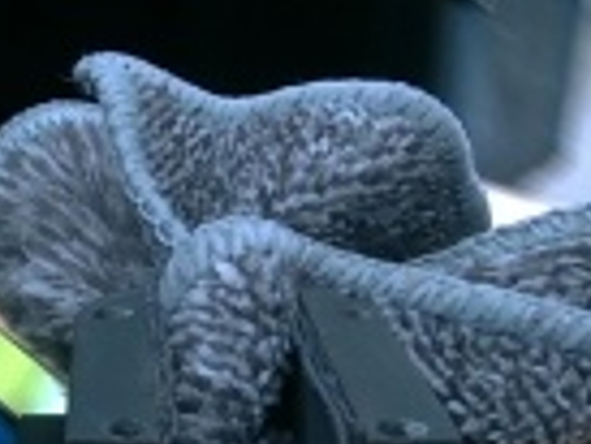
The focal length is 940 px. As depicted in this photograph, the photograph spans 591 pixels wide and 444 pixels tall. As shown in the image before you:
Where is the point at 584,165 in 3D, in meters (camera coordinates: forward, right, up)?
(2.165, 0.609, 0.114)

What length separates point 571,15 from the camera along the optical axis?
1.876 metres

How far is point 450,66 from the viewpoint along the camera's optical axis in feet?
4.969

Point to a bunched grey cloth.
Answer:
[312,247]

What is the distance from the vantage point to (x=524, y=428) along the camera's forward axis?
110 mm

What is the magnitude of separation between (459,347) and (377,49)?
1366 mm

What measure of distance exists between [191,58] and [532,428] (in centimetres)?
145.4

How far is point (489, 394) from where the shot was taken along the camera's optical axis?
0.357 feet

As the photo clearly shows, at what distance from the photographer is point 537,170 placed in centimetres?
198.5

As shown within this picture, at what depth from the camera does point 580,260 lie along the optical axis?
0.129 m

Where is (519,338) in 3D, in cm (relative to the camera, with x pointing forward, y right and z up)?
(11.1, 2.5, -1.3)

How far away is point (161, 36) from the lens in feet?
4.839

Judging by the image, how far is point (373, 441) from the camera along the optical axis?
7.3 cm
